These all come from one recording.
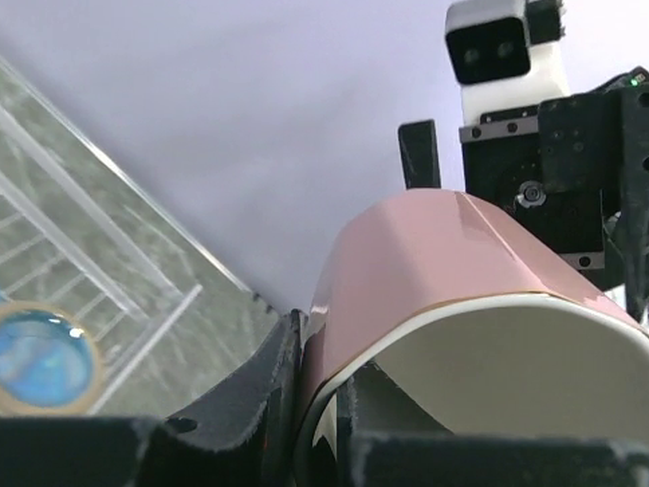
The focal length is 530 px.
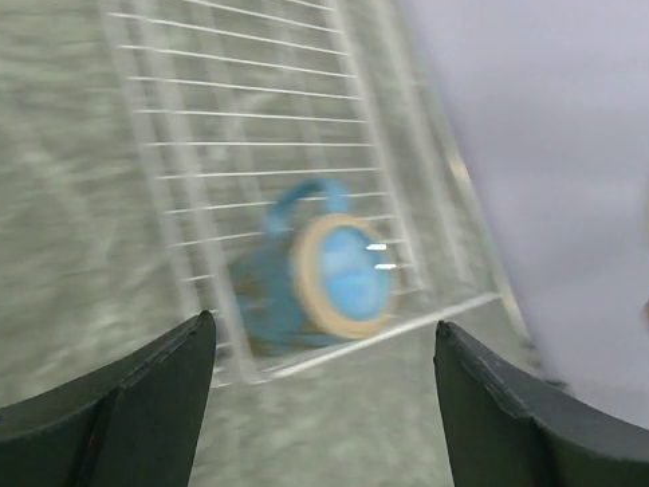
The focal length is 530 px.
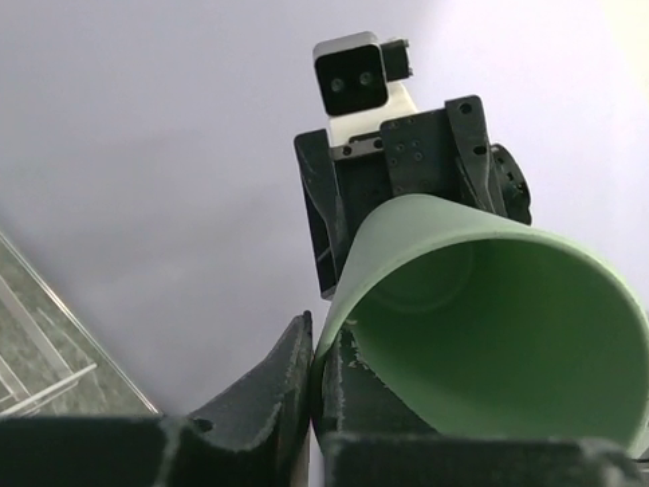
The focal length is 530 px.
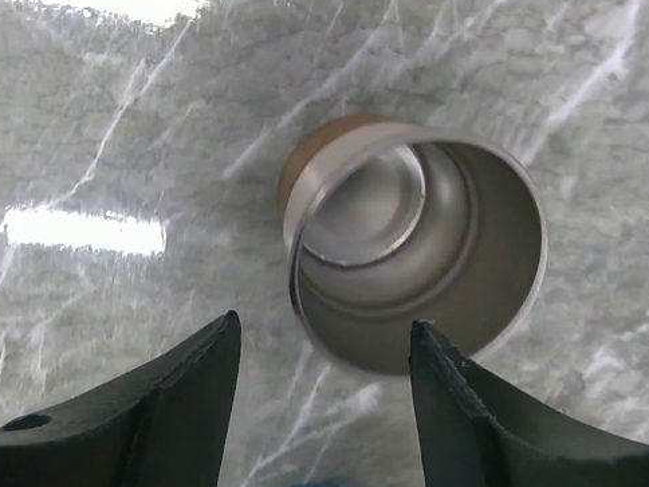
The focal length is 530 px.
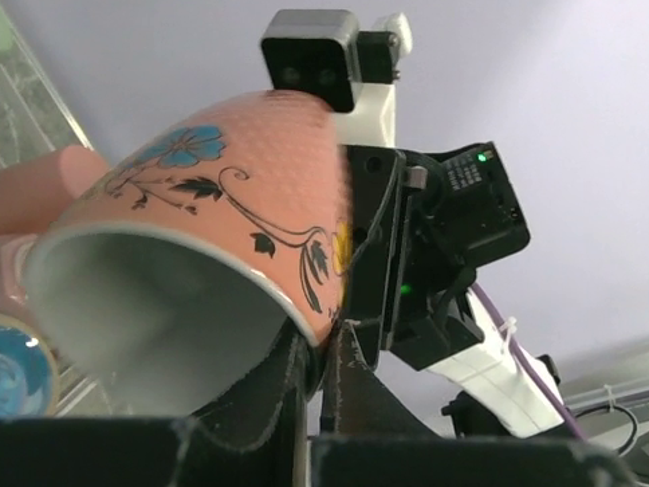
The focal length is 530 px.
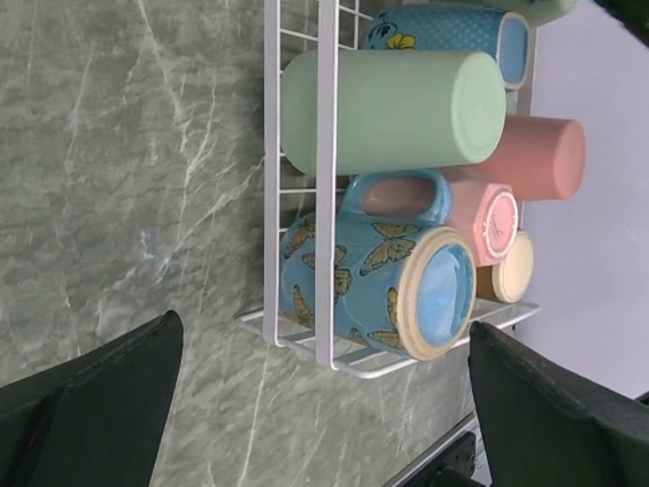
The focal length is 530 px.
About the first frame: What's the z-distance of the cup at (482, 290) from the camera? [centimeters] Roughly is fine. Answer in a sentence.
Its depth is about 10cm.
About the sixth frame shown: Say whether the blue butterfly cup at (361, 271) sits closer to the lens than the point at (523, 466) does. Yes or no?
No.
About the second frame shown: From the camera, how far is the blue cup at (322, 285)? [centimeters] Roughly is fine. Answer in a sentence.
I'd say 32cm.
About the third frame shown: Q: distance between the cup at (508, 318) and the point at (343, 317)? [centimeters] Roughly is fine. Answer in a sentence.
It comes to 10cm.
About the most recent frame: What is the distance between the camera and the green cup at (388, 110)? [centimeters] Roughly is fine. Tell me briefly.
Maybe 30cm.
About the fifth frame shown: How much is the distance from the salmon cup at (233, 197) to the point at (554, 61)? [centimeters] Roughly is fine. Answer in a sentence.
It comes to 68cm.
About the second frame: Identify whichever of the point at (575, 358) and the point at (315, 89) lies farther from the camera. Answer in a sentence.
It's the point at (575, 358).
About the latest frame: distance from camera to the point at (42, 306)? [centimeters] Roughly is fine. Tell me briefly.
Roughly 31cm.
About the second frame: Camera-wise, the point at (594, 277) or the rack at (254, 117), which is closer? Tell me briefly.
The rack at (254, 117), by the look of it.
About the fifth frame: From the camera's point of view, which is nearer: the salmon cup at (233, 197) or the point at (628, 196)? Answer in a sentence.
That's the salmon cup at (233, 197).
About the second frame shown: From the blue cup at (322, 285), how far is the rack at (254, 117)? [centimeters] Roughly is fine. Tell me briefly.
About 27cm, straight-line.
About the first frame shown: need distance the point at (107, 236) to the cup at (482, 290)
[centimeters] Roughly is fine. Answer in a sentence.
I get 62cm.
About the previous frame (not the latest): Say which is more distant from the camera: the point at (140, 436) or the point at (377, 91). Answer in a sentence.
It's the point at (377, 91).
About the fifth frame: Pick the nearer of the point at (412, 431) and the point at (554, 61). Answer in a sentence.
The point at (412, 431) is in front.
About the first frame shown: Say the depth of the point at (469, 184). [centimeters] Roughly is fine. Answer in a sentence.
That's 31cm.
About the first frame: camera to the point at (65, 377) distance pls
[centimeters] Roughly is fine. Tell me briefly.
Looks like 32cm.
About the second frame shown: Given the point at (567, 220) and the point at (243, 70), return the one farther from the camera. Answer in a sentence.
My answer is the point at (567, 220).
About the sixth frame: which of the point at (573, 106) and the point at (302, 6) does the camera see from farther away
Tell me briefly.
Farther: the point at (573, 106)
